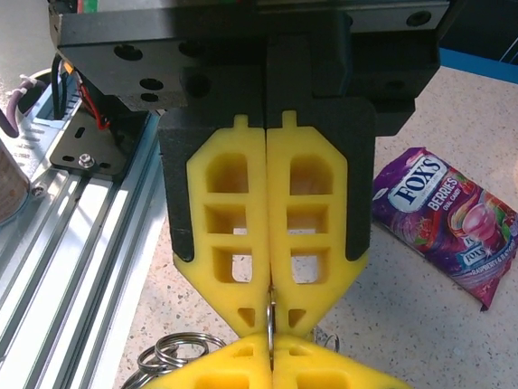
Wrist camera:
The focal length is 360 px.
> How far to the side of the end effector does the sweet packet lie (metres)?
right: 0.166 metres
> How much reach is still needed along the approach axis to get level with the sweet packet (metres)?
0.260 metres
